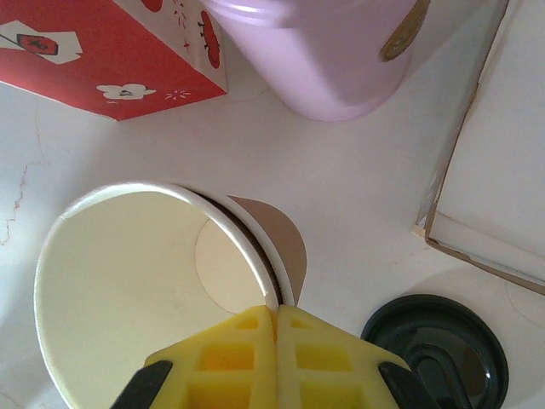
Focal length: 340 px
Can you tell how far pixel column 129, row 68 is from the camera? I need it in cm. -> 19.5 cm
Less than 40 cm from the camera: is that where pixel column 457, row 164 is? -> yes
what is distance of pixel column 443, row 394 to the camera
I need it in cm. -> 20.3 cm
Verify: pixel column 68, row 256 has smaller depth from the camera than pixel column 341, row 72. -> yes
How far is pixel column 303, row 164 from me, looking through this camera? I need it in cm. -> 24.8 cm
